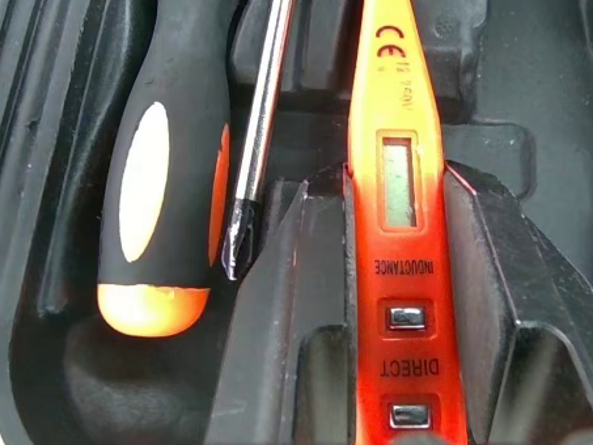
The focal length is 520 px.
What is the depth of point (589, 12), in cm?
13.3
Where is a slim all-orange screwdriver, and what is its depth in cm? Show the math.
Position in the image: (392, 206)
Opposite edges: (350, 170), (444, 167)
Span in pixels = √((444 − 350)² + (170 − 167)²) = 94 px
True span ≈ 1.6 cm
Distance from the camera = focal length × true span ÷ span in pixels = 520 × 1.6 ÷ 94 = 8.9 cm
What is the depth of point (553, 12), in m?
0.135
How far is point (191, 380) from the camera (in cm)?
10.4
